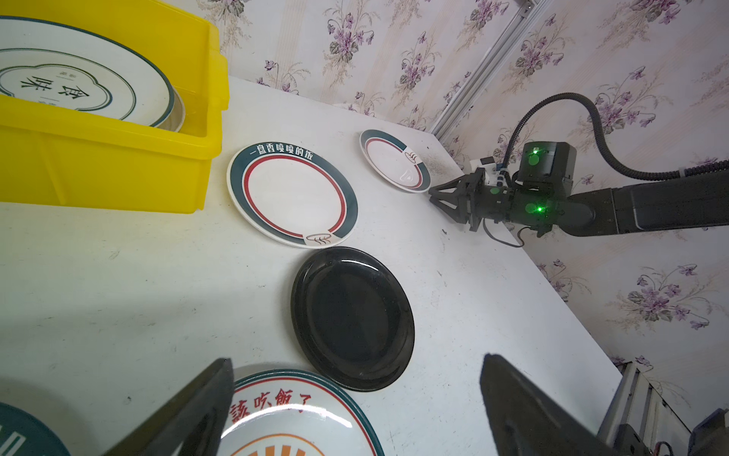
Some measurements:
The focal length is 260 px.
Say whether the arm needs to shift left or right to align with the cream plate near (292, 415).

left

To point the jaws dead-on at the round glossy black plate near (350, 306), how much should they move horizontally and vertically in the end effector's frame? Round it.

left by 1 centimeter; down by 12 centimeters

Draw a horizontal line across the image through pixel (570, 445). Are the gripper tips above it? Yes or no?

yes

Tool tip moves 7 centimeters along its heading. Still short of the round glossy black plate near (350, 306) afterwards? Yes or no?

yes

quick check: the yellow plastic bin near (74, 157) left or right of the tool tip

left

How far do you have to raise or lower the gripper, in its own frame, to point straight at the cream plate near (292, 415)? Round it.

down by 13 centimeters

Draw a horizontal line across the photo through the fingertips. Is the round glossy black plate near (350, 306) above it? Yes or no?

yes

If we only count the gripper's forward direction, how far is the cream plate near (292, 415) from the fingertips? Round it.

approx. 6 centimeters

